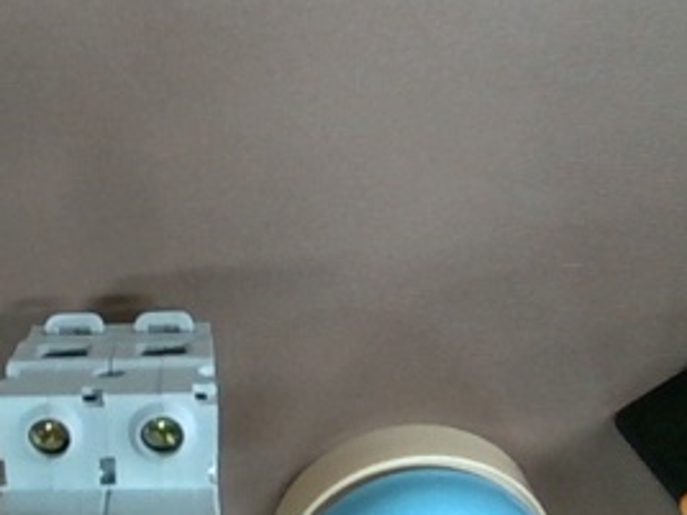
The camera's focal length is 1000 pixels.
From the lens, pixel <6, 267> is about 19.9 cm away.
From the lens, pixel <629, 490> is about 24.4 cm away.
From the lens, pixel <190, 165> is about 19.9 cm away.
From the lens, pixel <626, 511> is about 24.6 cm away.
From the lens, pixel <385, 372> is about 22.3 cm away.
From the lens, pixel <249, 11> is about 19.0 cm away.
